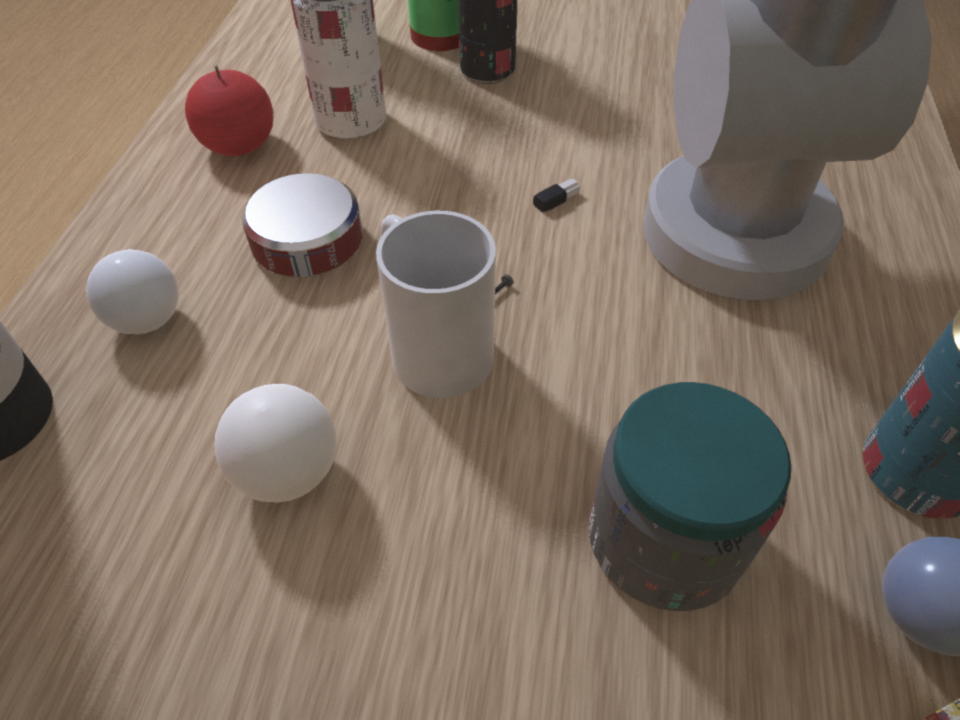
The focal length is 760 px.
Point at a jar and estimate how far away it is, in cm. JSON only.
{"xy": [687, 494], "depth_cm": 34.0}
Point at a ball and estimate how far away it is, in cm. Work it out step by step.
Pixel: (275, 443)
Opposite edges: (215, 443), (336, 443)
Size in pixels = 336 - 215 = 121 px
Physical size ~ 6.4 cm
Depth = focal length * physical size / size in pixels = 760 * 6.4 / 121 = 40.2 cm
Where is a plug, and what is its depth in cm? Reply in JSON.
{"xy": [555, 195], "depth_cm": 59.9}
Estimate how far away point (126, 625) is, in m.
0.400
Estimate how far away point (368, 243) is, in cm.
58.3
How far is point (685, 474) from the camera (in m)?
0.346
